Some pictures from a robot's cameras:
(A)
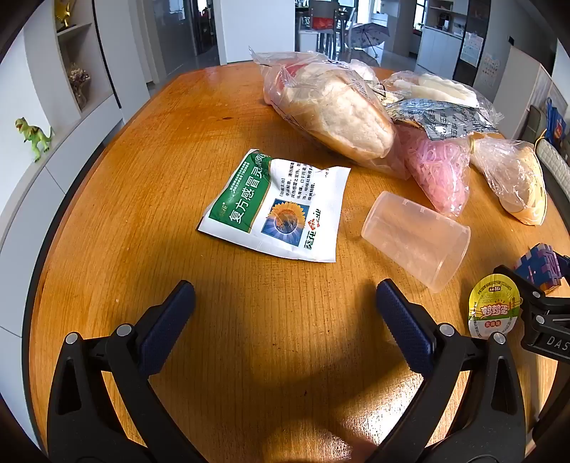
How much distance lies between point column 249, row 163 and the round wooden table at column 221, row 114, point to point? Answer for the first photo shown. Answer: Roughly 10.8 cm.
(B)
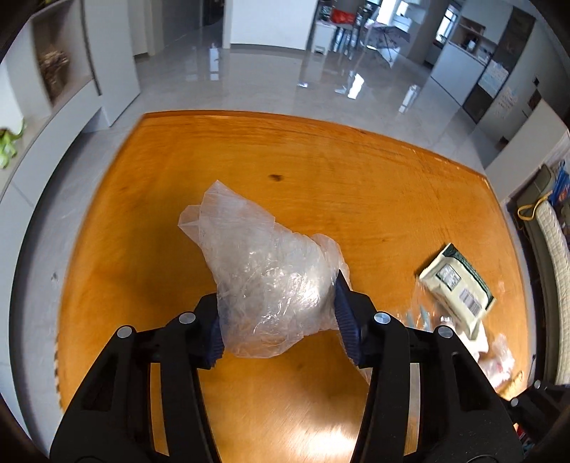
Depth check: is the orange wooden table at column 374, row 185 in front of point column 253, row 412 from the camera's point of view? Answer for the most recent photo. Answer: No.
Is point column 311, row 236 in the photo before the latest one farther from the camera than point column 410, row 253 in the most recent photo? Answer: No.
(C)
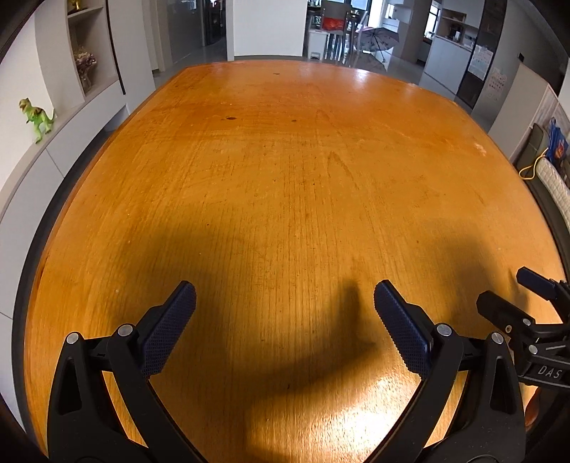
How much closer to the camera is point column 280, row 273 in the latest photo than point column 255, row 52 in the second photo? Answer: 127.1 cm.
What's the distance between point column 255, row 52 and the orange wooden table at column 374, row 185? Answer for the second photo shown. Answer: Roughly 185.8 cm.
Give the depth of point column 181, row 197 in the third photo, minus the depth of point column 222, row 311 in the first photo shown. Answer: 3.0 cm.
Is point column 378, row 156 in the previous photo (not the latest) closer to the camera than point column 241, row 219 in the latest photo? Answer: No.
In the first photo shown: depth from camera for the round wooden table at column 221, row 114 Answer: Roughly 20.8 cm.
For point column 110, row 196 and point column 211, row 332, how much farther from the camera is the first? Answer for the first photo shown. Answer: Roughly 4.4 cm.
